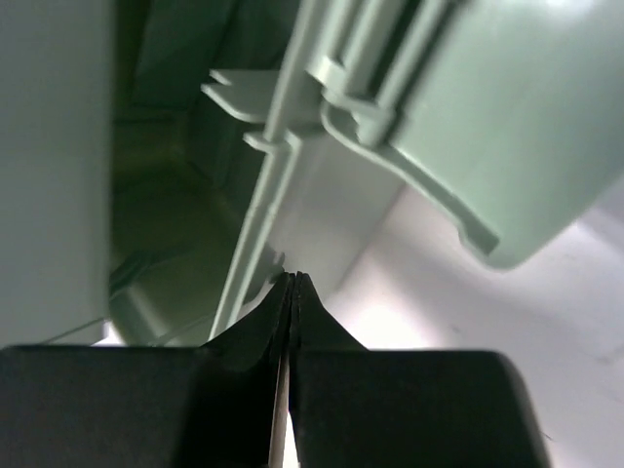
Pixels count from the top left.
Q1. How much is the distance from the spot at (368, 102) to the spot at (339, 219)? I need it in centimeters.
A1. ~7.5 cm

Q2. Estimate the distance from the camera to the spot at (368, 102). I need it in centimeters.
A2. ~9.8 cm

Q3. How far from the camera would you say the spot at (280, 36) is? I need it in centimeters.
A3. ~22.0 cm

Q4. Compute the depth of the spot at (141, 145) in camera coordinates. I need it in centimeters.
A4. ~27.6 cm

Q5. Would you say the spot at (463, 204) sits under 6.3 cm away from the camera?
A5. No

Q6. What is the direct line distance between the spot at (280, 36) and the spot at (463, 204)? I need it in centimeters.
A6. ~17.3 cm

